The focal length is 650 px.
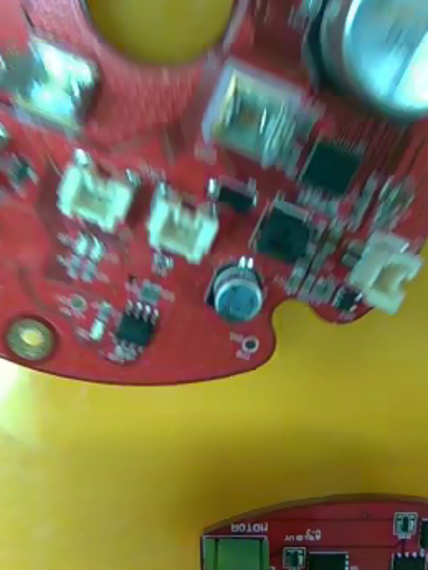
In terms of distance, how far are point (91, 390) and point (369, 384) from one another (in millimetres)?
49

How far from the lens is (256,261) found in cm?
8.9

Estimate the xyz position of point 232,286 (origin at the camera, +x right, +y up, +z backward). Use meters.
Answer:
(0.002, 0.000, -0.084)

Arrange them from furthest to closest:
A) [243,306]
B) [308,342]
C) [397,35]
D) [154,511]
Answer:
[154,511], [308,342], [243,306], [397,35]

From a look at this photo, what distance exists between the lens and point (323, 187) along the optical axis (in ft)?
0.28

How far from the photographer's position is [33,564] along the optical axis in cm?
14.0

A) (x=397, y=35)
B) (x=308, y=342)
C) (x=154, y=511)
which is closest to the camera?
(x=397, y=35)

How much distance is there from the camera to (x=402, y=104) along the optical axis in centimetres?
6.6

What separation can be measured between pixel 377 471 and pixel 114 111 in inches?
3.27

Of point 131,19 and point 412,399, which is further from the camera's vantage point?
point 412,399

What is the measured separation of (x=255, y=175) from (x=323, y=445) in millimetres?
58

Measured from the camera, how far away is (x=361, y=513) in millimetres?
111

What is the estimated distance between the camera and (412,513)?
0.363 feet

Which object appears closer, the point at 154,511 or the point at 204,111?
the point at 204,111

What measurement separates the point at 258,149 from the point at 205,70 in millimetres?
12

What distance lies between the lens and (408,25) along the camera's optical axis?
0.06m

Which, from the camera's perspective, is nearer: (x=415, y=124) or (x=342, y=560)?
(x=415, y=124)

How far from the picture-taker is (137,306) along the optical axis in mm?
90

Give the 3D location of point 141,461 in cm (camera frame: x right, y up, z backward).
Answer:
(-1.4, -3.4, -12.4)

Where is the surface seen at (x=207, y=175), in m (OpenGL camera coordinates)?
(-0.001, 0.014, -0.084)

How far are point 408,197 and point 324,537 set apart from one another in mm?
63

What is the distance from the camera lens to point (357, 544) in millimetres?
113
